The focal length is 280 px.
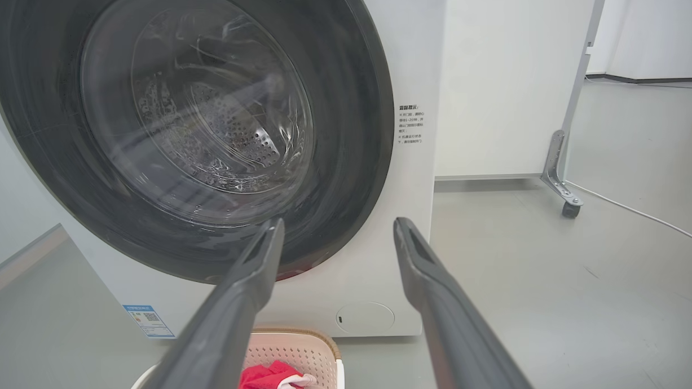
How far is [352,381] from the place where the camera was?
510mm

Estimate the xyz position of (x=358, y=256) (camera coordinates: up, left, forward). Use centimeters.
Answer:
(-10.1, -2.1, 44.6)

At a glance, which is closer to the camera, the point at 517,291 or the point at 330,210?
the point at 330,210

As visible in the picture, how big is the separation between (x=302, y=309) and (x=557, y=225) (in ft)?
2.919

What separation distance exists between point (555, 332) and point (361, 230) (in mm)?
516

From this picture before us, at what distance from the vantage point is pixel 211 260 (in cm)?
42.7

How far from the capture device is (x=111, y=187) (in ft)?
1.340

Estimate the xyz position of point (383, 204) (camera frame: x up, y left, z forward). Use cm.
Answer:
(-1.4, -5.5, 40.2)

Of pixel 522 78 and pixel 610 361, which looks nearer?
pixel 610 361

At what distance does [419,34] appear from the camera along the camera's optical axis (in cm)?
31.0

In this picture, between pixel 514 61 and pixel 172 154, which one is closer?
pixel 172 154

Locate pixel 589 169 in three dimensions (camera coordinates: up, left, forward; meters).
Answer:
(0.111, -1.063, 1.189)

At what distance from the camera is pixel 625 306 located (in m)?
0.598

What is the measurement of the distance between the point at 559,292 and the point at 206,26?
879mm

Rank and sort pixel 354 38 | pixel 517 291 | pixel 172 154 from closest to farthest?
pixel 354 38
pixel 172 154
pixel 517 291

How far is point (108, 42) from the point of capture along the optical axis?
0.336 meters

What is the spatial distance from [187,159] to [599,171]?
1509mm

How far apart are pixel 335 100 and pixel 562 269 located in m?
0.778

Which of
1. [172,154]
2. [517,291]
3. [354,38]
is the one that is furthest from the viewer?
[517,291]

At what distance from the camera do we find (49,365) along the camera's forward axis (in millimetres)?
609

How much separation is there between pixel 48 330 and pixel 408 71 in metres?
1.108

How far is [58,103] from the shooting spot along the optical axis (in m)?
0.349

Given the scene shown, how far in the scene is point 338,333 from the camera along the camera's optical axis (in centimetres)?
53.4
